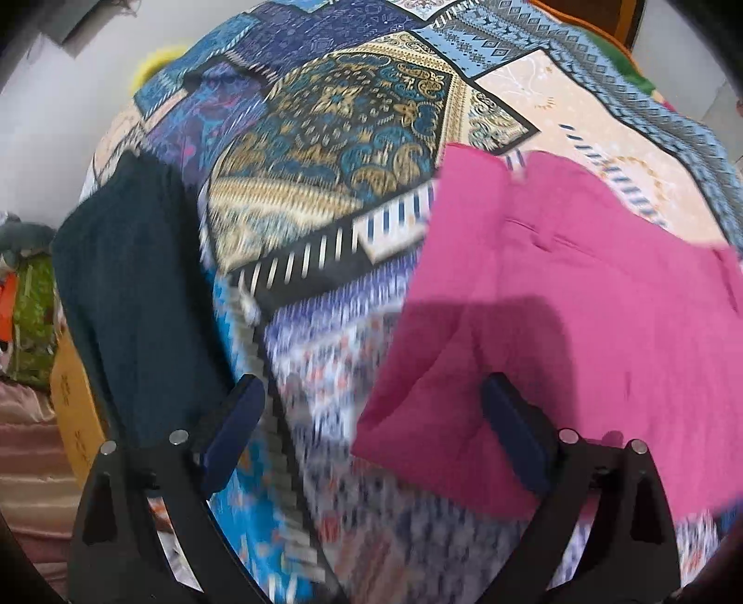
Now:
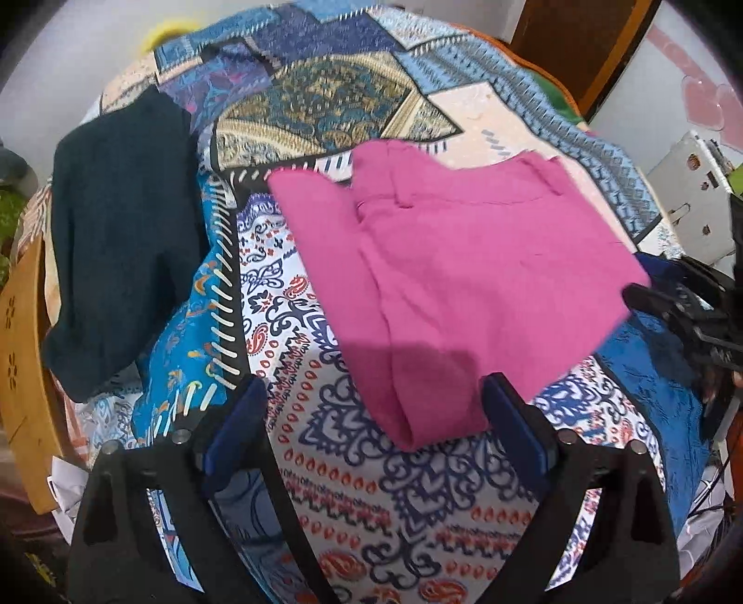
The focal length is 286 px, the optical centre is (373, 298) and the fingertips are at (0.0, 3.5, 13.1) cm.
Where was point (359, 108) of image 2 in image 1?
[393, 123]
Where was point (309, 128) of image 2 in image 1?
[330, 172]
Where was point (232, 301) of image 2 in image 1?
[288, 471]
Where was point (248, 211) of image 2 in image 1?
[277, 331]
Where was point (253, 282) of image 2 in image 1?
[309, 442]
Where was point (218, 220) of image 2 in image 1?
[241, 349]
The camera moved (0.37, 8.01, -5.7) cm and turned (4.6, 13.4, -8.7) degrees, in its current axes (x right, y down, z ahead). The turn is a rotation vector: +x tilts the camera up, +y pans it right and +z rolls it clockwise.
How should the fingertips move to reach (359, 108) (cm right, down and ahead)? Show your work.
In image 1: (393, 123)
Lens distortion: too large to triangulate
Estimated depth ≈ 23.3 cm
Right of the camera ≈ -1.4 cm
Down from the camera ≈ -18.5 cm
From the fingertips = (right, down, depth) − fingertips = (-1.4, -18.5, 23.3) − (0.0, 3.5, 13.1) = (-1.4, -22.0, 10.2) cm
Would the fingertips close on that exact spot? no
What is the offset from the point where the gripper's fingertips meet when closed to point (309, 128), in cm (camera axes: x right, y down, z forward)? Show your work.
In image 1: (330, 172)
Lens distortion: too large to triangulate
Estimated depth ≈ 21.8 cm
Right of the camera ≈ -5.7 cm
Down from the camera ≈ -15.2 cm
From the fingertips = (right, down, depth) − fingertips = (-5.7, -15.2, 21.8) − (0.0, 3.5, 13.1) = (-5.7, -18.7, 8.7) cm
Would the fingertips close on that exact spot? no
